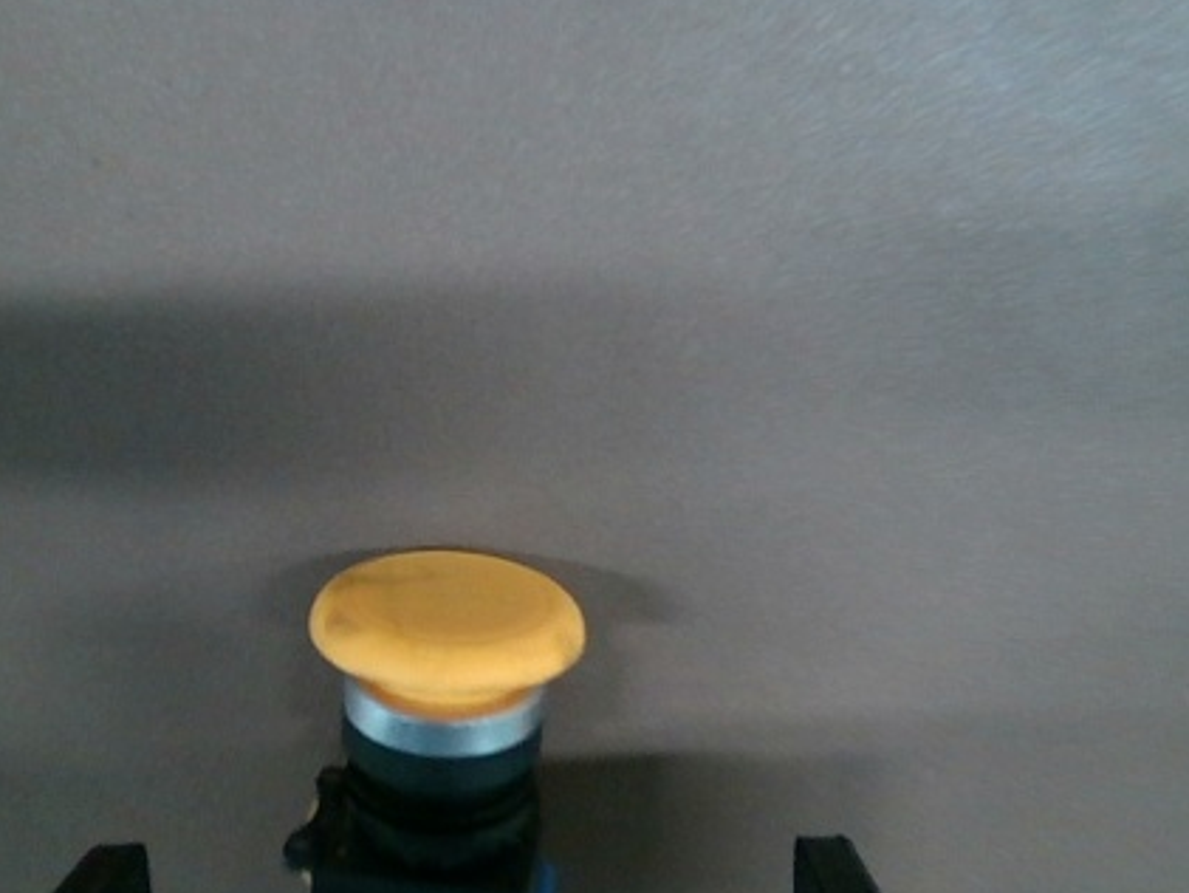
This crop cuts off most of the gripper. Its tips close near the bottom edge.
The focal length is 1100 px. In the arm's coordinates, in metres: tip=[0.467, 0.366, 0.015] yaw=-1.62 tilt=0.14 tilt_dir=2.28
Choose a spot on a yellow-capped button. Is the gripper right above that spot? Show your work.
Yellow-capped button: pixel (433, 820)
Spot straight below the gripper: (473, 860)
Error right in the image ≈ -0.005 m
Error up in the image ≈ 0.011 m
Image right, in the arm's axes = (cos(yaw), sin(yaw)) = (cos(-1.62), sin(-1.62)) = (-0.049, -0.999)
Image up, in the arm's axes = (-sin(yaw), cos(yaw)) = (0.999, -0.049)
Move = error right · image right + error up · image up = -0.005 · (-0.049, -0.999) + 0.011 · (0.999, -0.049) = (0.011, 0.004) m
Target = tip + move = (0.467, 0.366) + (0.011, 0.004) = (0.478, 0.370) m
Length of the move = √(0.011² + 0.004²) = 0.012 m
Lined up (within 0.02 m)? 0.012 < 0.02, so yes
